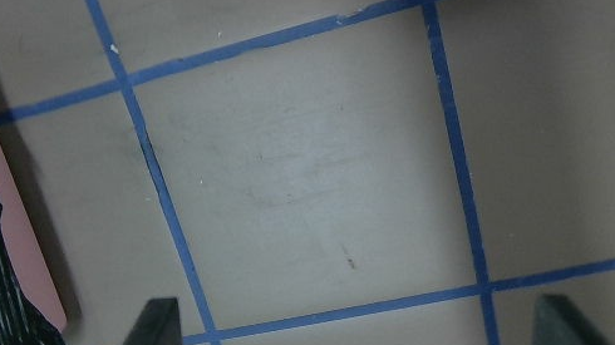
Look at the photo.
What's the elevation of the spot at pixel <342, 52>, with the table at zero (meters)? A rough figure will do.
0.00
